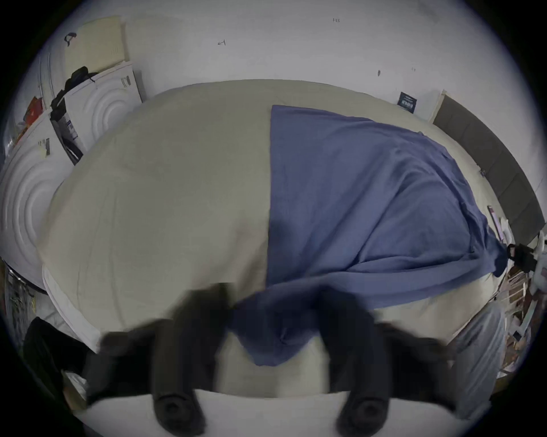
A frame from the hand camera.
From the look of it, the surface at (x=380, y=268) is 158 millimetres from the camera.
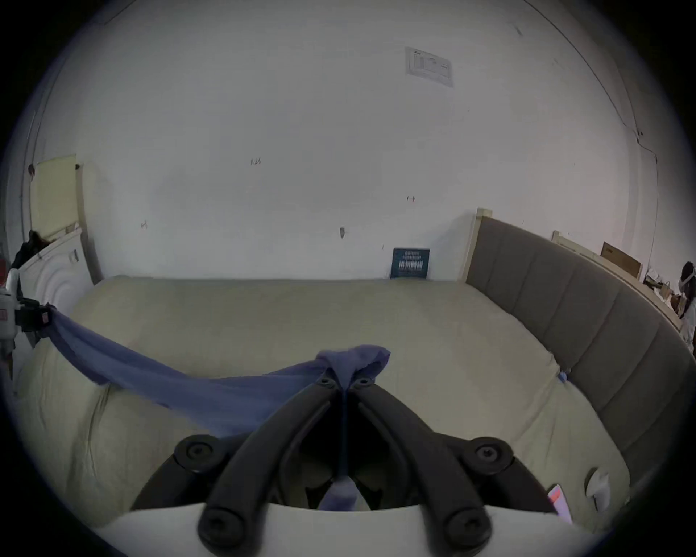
From the look of it, the surface at (x=319, y=272) is 852 millimetres from the camera.
